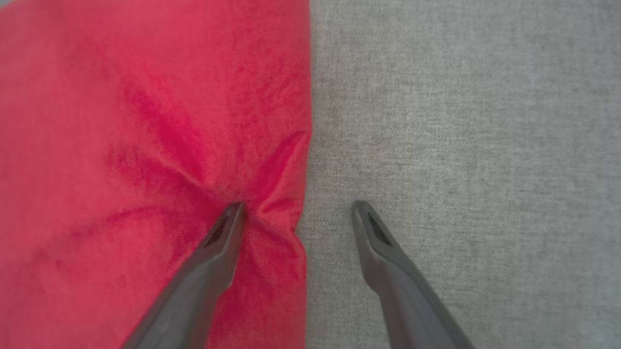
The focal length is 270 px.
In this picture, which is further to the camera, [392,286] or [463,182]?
[463,182]

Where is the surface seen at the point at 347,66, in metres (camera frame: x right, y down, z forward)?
(0.014, -0.041, 0.107)

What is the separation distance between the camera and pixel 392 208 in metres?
0.098

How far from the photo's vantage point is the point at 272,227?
10.1 centimetres

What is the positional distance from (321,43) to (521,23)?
0.243 ft

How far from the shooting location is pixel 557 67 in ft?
0.328

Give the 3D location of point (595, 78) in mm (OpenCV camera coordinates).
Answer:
(103, -35, 98)

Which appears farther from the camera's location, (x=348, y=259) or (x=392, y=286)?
(x=348, y=259)

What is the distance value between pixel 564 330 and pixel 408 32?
0.395 ft

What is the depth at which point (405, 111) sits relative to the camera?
103mm

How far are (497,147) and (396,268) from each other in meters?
0.059

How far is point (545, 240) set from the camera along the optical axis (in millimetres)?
91

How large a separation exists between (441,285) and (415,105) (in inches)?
2.57

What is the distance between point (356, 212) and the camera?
95 millimetres

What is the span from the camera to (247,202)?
0.104 metres

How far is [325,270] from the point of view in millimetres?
97

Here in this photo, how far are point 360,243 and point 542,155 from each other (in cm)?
7.1

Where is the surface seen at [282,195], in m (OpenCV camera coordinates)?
(-0.010, 0.008, 0.102)

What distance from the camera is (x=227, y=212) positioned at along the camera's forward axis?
0.322ft
